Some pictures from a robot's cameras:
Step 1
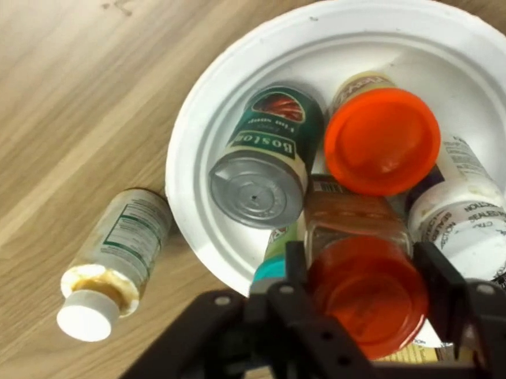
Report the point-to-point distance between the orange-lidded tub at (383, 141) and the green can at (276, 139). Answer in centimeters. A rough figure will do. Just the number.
5
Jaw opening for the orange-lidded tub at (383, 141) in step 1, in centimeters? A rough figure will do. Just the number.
5
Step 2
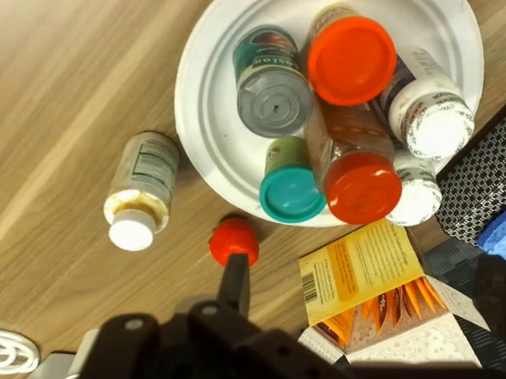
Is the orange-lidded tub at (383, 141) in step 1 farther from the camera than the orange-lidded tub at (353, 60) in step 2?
No
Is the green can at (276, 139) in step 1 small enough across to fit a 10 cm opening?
Yes
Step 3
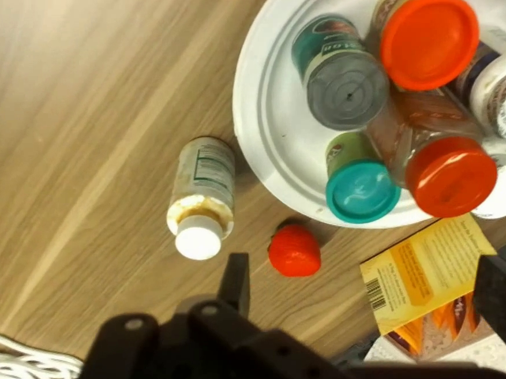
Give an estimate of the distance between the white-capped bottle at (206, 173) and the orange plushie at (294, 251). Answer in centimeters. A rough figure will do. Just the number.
11
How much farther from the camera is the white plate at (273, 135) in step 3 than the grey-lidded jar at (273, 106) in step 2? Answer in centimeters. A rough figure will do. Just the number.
6
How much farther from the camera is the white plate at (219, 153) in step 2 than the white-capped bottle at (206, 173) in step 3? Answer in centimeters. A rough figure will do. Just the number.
6
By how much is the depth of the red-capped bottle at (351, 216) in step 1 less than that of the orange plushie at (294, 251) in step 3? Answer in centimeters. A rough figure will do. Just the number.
16
